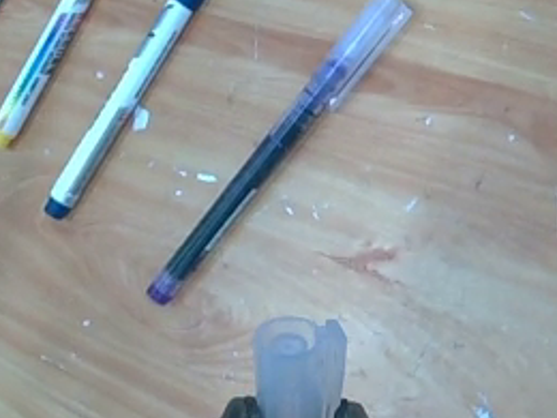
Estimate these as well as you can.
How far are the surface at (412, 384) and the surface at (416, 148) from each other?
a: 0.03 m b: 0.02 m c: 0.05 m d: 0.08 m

d

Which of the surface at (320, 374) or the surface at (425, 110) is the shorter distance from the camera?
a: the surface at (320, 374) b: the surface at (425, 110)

a

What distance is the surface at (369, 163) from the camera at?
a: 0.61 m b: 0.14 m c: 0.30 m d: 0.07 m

c

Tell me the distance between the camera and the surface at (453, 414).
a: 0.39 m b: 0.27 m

b

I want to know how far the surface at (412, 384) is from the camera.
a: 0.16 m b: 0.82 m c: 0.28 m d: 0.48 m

c

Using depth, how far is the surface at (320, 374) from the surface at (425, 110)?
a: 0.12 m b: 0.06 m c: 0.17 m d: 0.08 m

c

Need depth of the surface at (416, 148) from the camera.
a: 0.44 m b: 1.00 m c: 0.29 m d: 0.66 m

c

